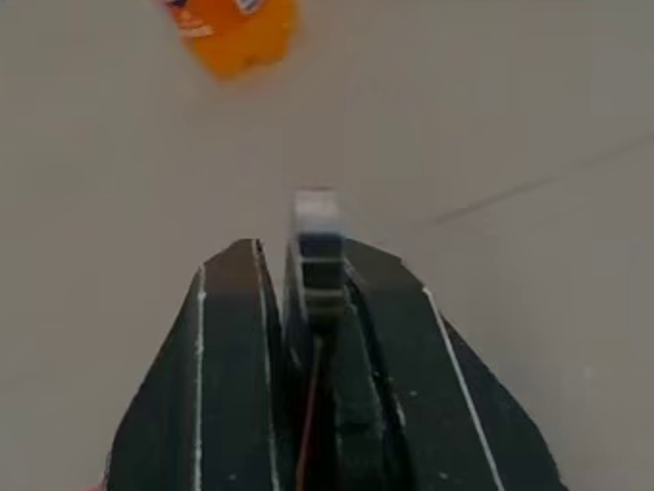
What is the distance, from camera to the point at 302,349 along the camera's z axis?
0.07 meters

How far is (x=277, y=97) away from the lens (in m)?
0.37

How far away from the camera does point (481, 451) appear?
64mm

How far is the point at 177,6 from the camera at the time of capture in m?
0.35

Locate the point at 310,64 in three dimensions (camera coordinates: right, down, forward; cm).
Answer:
(-0.9, -8.9, 37.4)

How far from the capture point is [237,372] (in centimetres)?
6.7

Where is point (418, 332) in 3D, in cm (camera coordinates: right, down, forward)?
(0.8, 0.8, 7.4)

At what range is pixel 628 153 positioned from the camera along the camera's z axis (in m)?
0.27

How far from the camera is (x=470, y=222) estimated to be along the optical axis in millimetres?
274

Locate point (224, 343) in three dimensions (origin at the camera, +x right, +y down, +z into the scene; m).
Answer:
(-0.010, 0.009, 0.070)

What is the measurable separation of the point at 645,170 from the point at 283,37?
0.615 feet

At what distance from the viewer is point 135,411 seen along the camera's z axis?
67mm

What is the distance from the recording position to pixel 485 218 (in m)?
0.27

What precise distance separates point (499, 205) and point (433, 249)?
0.03 metres

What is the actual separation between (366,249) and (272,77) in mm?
307
